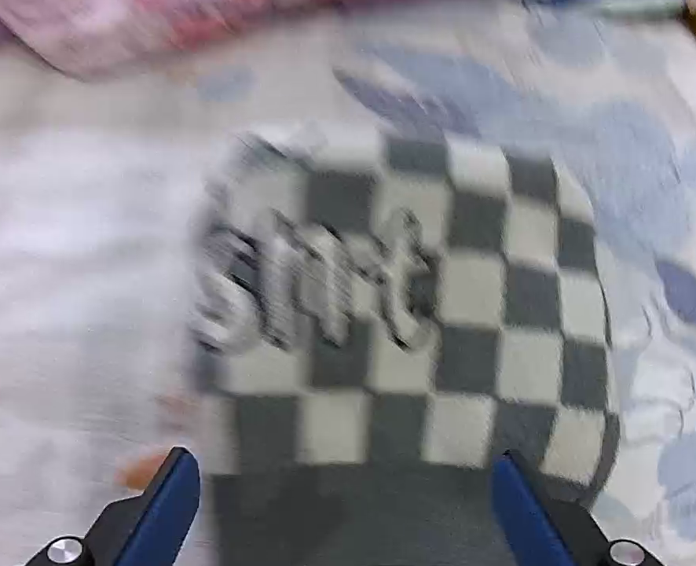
(1) I'd like the distance from the camera to pixel (634, 407).
Solution: 35.7 cm
(2) Tell me whether pixel (293, 381) is closer to the camera than pixel (686, 385). (Y/N)
Solution: Y
(3) Who's closer to the camera, pixel (671, 453) or pixel (328, 553)?
Solution: pixel (328, 553)
(4) nearer the camera? pixel (409, 31) or pixel (541, 414)
Solution: pixel (541, 414)
(5) How far is pixel (541, 414) located from pixel (293, 381)?
Solution: 16.4 cm
